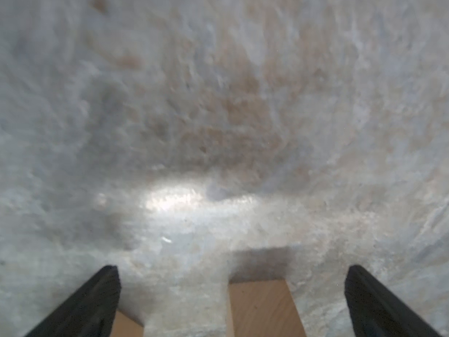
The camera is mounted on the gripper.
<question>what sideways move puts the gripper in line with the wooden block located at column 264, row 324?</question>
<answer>right by 1.3 cm</answer>
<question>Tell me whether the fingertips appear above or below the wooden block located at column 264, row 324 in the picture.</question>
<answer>above</answer>
